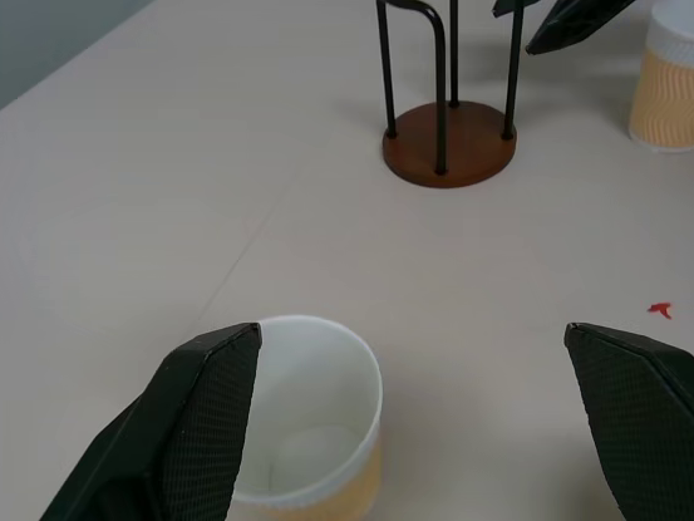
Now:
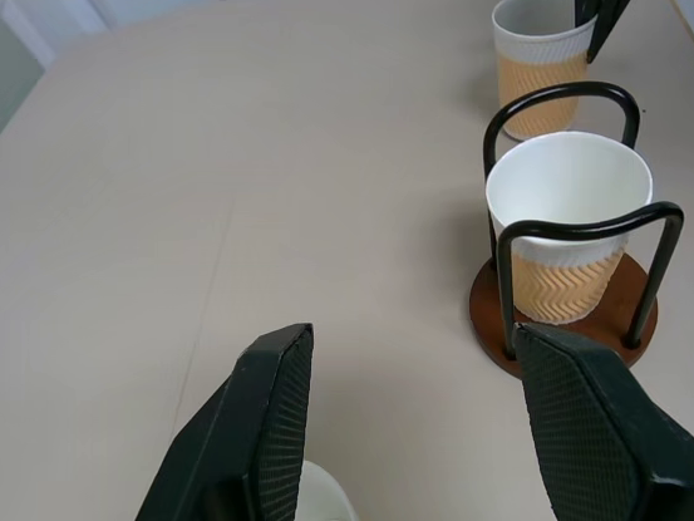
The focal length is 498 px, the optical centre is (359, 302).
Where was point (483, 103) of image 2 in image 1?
[609, 106]
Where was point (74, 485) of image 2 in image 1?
[106, 333]
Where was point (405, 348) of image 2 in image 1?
[463, 304]
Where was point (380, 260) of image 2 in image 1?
[462, 219]
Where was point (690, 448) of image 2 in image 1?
on the gripper
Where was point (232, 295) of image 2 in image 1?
[307, 211]
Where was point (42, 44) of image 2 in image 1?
out of view
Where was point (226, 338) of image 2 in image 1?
[289, 246]
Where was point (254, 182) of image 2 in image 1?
[358, 119]
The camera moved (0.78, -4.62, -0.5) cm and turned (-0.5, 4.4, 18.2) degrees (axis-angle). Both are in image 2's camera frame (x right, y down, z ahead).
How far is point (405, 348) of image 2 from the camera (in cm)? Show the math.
In image 1: (463, 304)
Lens distortion: small
Without the rotation = (463, 304) rotated by (0.5, -4.4, -18.2) degrees = (419, 274)
Parallax in y = 274 − 348 = -74 px
Pixels from centre = 274 − 302 = -28 px
Depth = (focal length × move down − pixels from centre × move ahead) ÷ parallax = (498 × (-4.62) − (-28) × (-0.5)) ÷ (-74) = (-2300.76 − 14) ÷ (-74) = -2314.76 ÷ (-74) = 31.3 cm
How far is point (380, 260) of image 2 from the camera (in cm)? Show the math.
In image 1: (462, 219)
Lens distortion: small
Without the rotation = (462, 219) rotated by (0.5, -4.4, -18.2) degrees = (392, 194)
Parallax in y = 194 − 260 = -66 px
Pixels from centre = 194 − 302 = -108 px
Depth = (focal length × move down − pixels from centre × move ahead) ÷ parallax = (498 × (-4.62) − (-108) × (-0.5)) ÷ (-66) = (-2300.76 − 54) ÷ (-66) = -2354.76 ÷ (-66) = 35.7 cm
